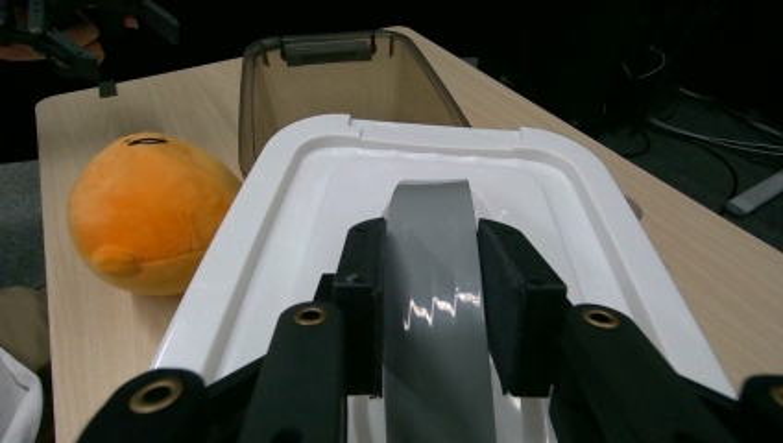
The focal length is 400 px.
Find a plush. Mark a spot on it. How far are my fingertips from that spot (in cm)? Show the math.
Where the fingertips would meet: pixel (423, 252), depth ~ 11.2 cm
Plush: pixel (154, 192), depth ~ 27.7 cm
Forward = object depth - fingertip depth = 27.7 - 11.2 = 16.5 cm
Right of the fingertips ~ -17.3 cm
Down from the fingertips ~ -2.9 cm
Total distance = sqrt(forward**2 + right**2 + down**2) = sqrt(16.5**2 + (-17.3)**2 + (-2.9)**2) = 24.1 cm
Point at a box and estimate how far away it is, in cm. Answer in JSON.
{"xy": [361, 74], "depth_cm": 43.9}
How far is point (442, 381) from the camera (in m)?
0.083
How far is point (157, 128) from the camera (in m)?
0.506
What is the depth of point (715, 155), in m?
1.720
